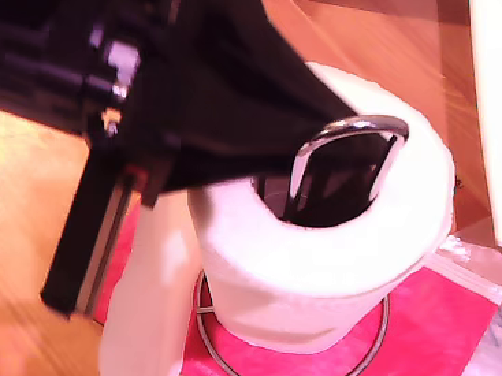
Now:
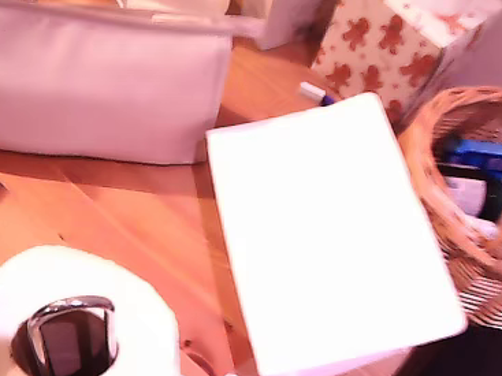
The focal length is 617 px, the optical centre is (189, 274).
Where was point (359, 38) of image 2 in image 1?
out of view
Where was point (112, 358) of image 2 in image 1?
[370, 201]
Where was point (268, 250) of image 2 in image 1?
out of view
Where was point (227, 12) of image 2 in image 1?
out of view
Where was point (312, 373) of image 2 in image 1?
out of view
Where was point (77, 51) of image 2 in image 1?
out of view
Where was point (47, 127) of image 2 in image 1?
out of view
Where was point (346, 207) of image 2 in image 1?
out of view
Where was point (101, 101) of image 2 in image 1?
out of view
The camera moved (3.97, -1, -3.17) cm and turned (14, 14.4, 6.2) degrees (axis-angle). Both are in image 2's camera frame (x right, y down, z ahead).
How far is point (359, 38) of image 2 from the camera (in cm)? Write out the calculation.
In image 1: out of view, so can't triangulate
Depth by eye ≈ 59.7 cm
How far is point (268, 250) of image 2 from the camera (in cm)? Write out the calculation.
In image 1: out of view, so can't triangulate
Depth by eye ≈ 48.6 cm
